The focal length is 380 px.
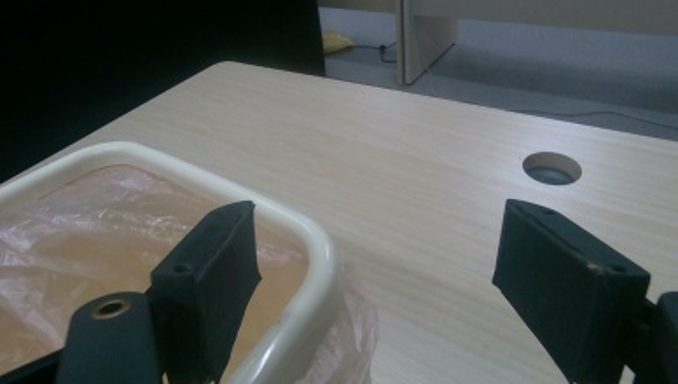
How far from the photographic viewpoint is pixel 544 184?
340 mm

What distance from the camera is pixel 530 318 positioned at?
8.5cm

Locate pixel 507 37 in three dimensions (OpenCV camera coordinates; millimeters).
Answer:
(949, -868, 2122)

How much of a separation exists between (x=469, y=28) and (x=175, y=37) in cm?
186.5

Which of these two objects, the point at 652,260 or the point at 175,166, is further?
the point at 652,260

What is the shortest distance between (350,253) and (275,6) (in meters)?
1.155

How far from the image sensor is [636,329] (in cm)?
6.4

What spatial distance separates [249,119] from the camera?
497mm

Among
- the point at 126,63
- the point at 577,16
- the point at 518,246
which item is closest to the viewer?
the point at 518,246

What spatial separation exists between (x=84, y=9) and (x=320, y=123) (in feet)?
2.150

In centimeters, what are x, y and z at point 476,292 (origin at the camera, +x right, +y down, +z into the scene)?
(9.8, 7.2, 26.9)

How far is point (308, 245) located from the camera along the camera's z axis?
5.38 inches

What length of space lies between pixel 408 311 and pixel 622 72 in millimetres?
2016

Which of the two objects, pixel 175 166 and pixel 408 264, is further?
pixel 408 264

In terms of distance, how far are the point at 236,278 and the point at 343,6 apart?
1.915m

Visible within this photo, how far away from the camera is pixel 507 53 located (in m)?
1.983

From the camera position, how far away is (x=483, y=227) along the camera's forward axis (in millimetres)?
312

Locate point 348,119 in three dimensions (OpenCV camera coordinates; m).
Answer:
(0.012, -0.088, 0.463)

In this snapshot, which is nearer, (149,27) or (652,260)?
(652,260)

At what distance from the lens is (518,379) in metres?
0.223

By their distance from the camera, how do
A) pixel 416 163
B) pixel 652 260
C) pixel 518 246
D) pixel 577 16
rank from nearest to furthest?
pixel 518 246, pixel 652 260, pixel 416 163, pixel 577 16

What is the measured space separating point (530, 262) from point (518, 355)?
18.4cm

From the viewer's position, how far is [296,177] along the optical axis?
39.4cm
